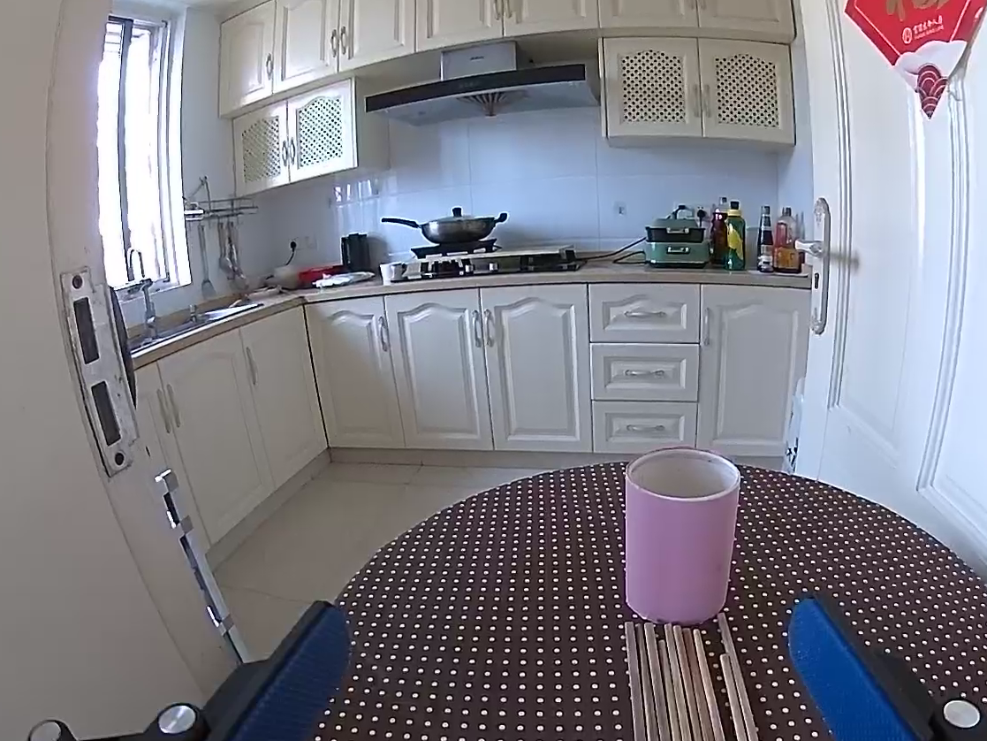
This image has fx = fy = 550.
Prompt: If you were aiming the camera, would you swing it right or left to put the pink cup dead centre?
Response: right

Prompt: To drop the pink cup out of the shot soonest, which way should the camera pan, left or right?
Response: left

